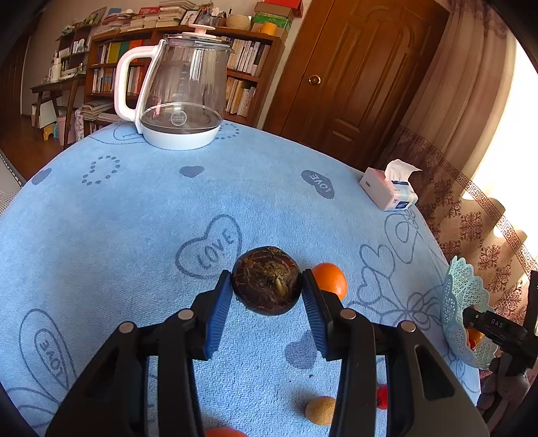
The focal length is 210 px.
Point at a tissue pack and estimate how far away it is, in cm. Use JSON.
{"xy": [389, 195], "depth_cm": 34.8}
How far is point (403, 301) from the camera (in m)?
0.216
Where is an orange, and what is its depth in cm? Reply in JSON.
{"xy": [329, 276], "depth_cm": 17.5}
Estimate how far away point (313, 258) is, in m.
0.224
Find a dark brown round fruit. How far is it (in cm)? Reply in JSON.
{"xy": [266, 276], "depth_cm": 10.6}
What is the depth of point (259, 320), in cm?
15.7
